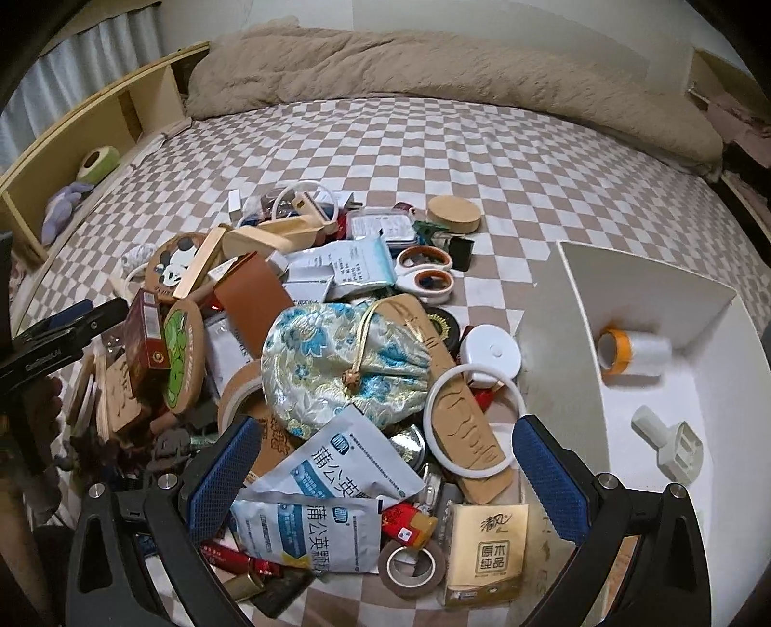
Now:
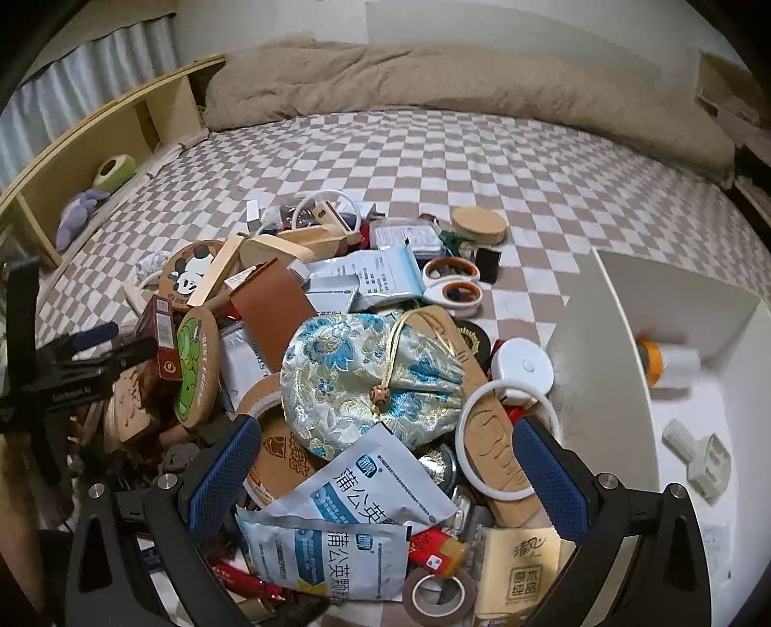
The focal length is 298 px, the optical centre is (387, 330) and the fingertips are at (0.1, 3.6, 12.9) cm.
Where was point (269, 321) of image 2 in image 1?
[250, 311]
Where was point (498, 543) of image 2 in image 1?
[467, 518]
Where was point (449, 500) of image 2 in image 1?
[418, 477]
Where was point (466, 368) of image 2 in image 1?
[434, 353]
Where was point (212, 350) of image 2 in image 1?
[197, 340]
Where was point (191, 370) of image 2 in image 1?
[178, 359]
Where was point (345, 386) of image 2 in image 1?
[320, 371]
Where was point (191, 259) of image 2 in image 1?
[175, 252]
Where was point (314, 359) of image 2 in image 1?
[291, 346]
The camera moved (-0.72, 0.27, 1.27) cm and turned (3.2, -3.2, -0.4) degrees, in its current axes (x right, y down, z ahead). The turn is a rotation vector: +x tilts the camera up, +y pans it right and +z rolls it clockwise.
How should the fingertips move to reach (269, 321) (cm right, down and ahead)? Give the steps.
Match in image 1: (250, 311)
Lens distortion: small
Corrected for the turn = (250, 311) rotated by (-3.2, 3.2, 0.4) degrees = (270, 327)
Disparity in y = 327 - 321 = 6 px, too small to triangulate
Depth ≈ 16.5 cm
Right of the camera ≈ -6.9 cm
Down from the camera ≈ -0.5 cm
Offset = (right, down, depth) - fingertips = (-6.9, -0.5, 16.5) - (0.1, 3.6, 12.9) = (-7.0, -4.1, 3.6) cm
Would closing now pinch that exact spot? no
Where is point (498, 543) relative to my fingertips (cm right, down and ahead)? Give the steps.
Match in image 1: (467, 518)
Lens distortion: too large to triangulate
Depth ≈ 12.1 cm
Right of the camera ≈ 6.0 cm
Down from the camera ≈ 11.4 cm
Offset = (right, down, depth) - fingertips = (6.0, 11.4, 12.1) - (0.1, 3.6, 12.9) = (5.9, 7.8, -0.8) cm
Would closing now pinch that exact spot? no
